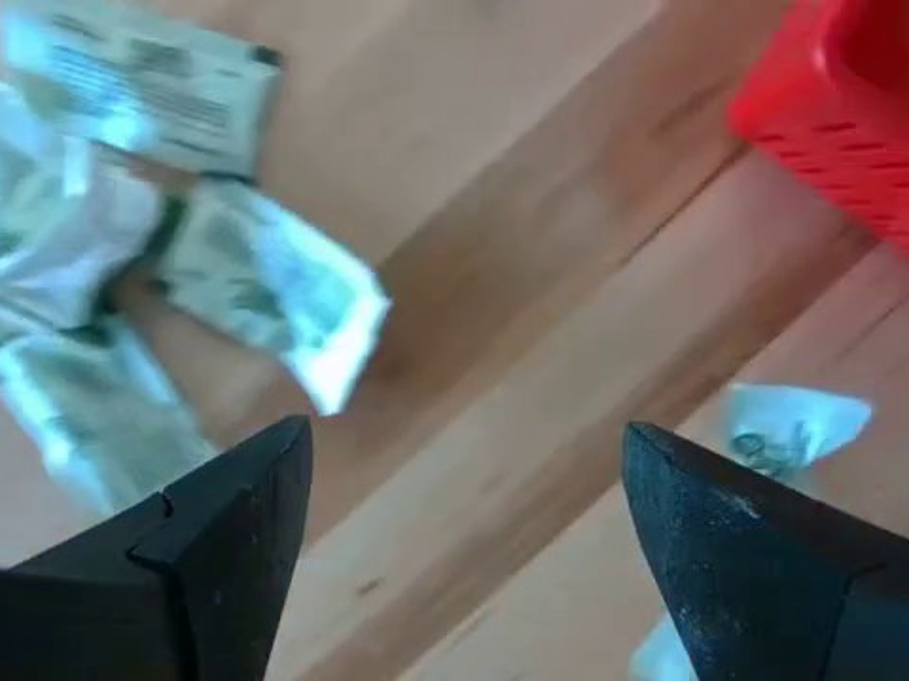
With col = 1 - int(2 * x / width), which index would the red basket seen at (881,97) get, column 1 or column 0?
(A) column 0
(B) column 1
A

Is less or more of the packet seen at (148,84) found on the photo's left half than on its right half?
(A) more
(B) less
A

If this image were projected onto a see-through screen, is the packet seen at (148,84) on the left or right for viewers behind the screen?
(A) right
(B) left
A

